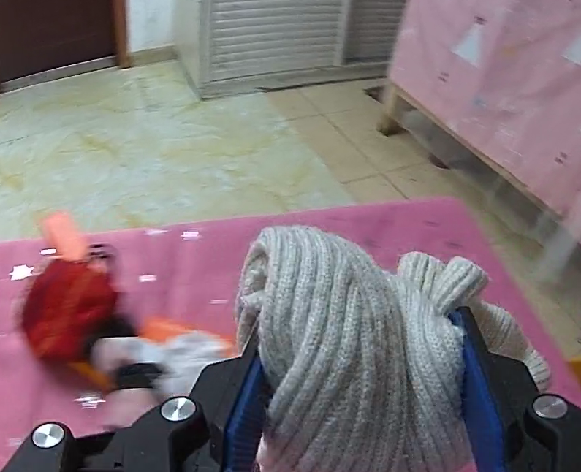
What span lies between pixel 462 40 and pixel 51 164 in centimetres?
166.3

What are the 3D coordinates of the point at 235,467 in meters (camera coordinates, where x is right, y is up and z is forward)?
(-0.011, -0.041, 0.073)

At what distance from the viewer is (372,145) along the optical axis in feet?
6.108

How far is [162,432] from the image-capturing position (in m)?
0.074

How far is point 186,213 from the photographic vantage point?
1493mm

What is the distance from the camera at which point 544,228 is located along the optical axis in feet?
4.146

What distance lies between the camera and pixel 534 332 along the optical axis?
307mm

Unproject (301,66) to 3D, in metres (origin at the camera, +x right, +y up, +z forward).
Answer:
(0.039, 0.860, 2.183)

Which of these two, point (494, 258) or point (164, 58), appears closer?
point (494, 258)

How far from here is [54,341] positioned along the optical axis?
252 millimetres

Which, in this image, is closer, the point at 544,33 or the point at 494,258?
the point at 494,258

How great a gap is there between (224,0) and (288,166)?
0.816 meters

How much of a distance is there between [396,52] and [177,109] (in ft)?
3.355

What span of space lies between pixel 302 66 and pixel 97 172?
1.159 meters

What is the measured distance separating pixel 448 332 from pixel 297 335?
0.039 meters

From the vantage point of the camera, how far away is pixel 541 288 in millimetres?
1294

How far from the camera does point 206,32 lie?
1843 millimetres

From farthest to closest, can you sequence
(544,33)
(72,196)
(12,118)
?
(12,118) > (72,196) > (544,33)

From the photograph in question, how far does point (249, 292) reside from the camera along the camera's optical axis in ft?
0.347

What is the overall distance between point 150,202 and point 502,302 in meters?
1.383

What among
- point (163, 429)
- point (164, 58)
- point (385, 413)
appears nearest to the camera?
point (163, 429)

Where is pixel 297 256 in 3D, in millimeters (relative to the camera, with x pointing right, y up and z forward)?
(2, -5, 106)

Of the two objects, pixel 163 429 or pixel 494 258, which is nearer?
pixel 163 429
